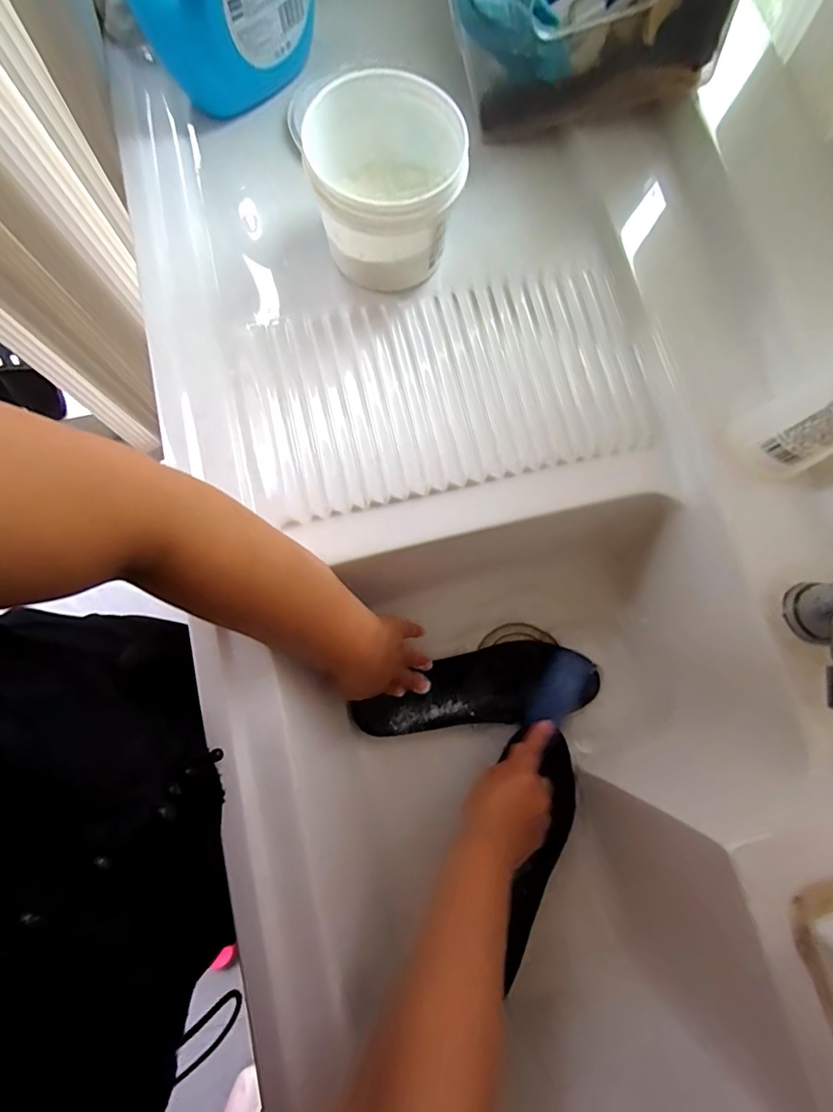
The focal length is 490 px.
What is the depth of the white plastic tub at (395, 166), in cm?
42.0
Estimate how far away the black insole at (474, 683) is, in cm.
55.5
